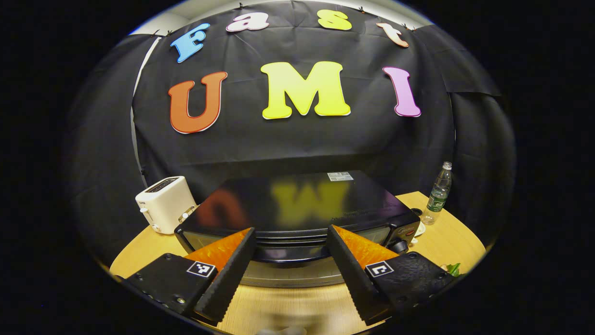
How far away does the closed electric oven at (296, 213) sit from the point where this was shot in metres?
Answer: Approximately 0.193 meters.
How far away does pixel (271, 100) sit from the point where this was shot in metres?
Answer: Approximately 0.529 meters.
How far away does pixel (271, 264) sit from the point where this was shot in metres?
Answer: Approximately 0.126 meters.
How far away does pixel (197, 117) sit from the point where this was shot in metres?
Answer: Approximately 0.516 meters.
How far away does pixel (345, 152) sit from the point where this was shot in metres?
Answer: Approximately 0.576 meters.
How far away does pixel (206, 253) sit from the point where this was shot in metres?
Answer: Approximately 0.082 meters.
